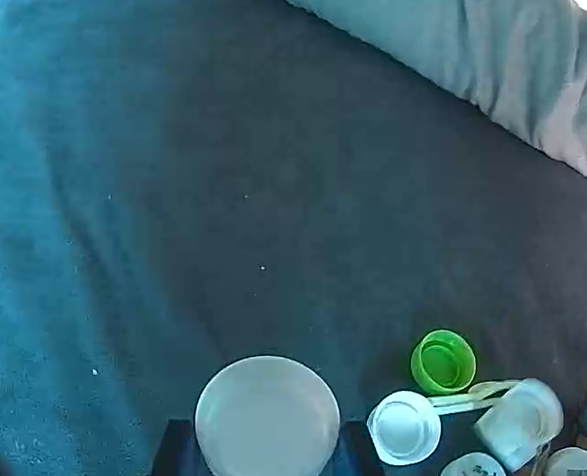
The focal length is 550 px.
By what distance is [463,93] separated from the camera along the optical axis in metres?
0.379

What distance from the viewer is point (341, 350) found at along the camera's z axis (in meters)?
0.236

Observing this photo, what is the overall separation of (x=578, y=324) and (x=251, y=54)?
26.6 centimetres

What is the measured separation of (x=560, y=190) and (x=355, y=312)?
0.189m

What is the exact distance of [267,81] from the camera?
1.130 ft

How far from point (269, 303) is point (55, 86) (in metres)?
0.195

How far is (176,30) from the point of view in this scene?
36.4 cm

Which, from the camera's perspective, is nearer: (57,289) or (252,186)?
(57,289)

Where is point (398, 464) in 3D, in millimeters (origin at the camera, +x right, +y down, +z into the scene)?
(44, 91, 208)

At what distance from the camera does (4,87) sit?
0.990 ft

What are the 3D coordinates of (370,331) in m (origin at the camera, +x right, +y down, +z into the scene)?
(0.035, 0.042, 0.246)

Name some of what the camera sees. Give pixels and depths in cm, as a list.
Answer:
- white lid (268, 424): 11.0 cm
- blue blanket (13, 216): 24.5 cm

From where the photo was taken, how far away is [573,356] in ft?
0.861

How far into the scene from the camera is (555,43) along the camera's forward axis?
1.063 feet

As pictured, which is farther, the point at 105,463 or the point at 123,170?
the point at 123,170

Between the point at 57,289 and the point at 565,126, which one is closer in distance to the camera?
the point at 57,289

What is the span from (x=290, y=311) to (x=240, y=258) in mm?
35

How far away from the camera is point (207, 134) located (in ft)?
0.997
